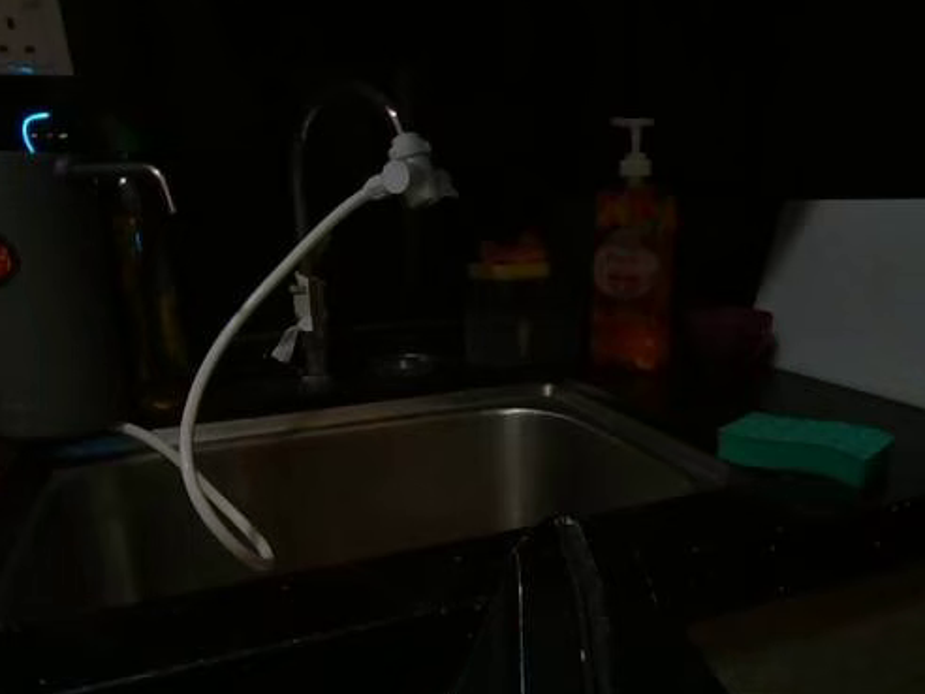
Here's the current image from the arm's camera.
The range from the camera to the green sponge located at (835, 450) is 53.8 centimetres.
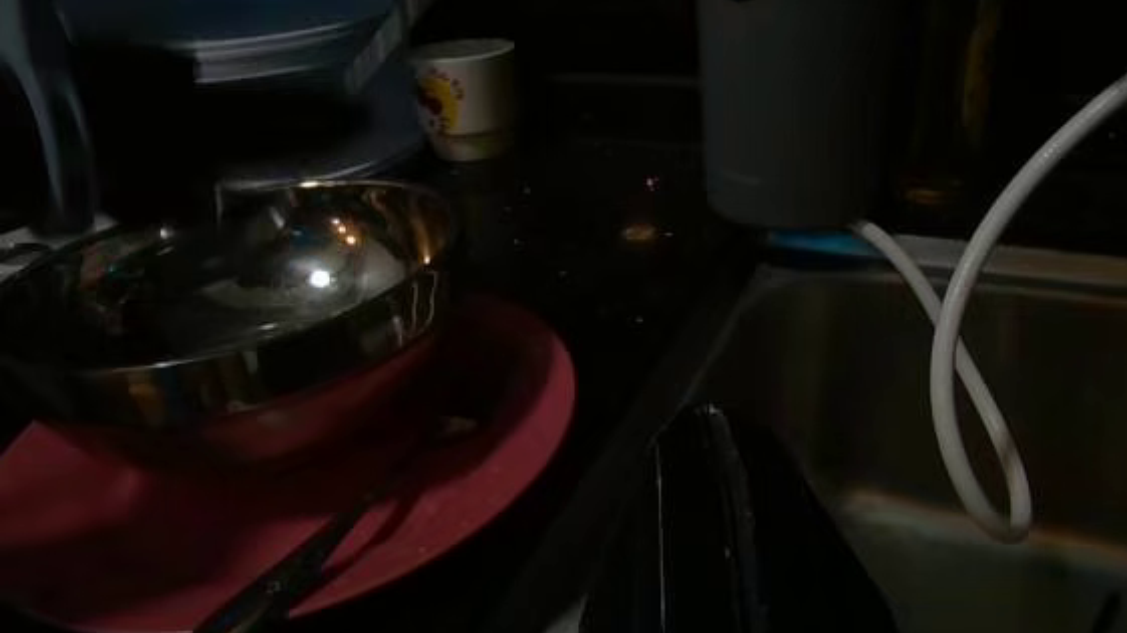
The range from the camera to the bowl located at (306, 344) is 25.7 centimetres.
